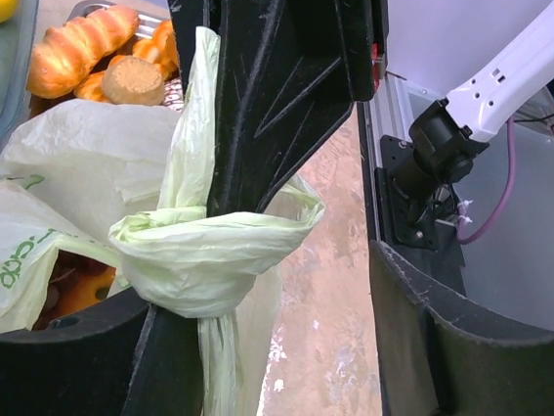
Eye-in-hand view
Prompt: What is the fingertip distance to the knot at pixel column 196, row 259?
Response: The fingertips are 0.071 metres from the knot at pixel column 196, row 259.

